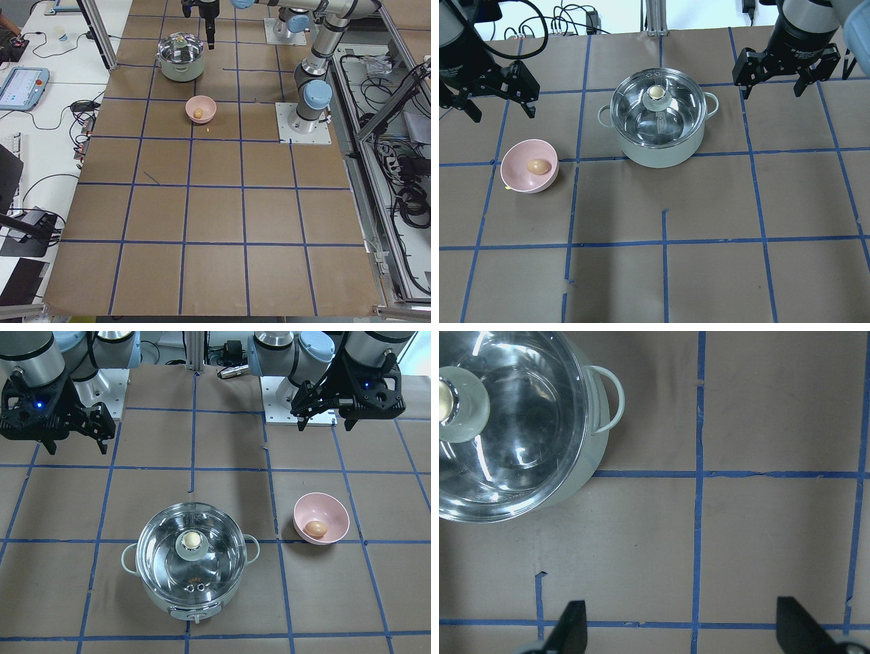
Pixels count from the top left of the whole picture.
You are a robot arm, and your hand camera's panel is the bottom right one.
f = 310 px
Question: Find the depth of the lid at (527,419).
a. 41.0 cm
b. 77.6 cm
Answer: a. 41.0 cm

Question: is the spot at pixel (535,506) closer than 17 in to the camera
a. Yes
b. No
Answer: a. Yes

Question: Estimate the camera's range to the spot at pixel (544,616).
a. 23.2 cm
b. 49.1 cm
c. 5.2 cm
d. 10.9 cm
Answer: b. 49.1 cm

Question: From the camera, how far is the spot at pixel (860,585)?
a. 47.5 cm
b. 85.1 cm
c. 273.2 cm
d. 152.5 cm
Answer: a. 47.5 cm

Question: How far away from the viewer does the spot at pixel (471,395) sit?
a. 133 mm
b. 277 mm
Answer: b. 277 mm

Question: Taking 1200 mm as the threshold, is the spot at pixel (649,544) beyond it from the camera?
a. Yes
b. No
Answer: b. No

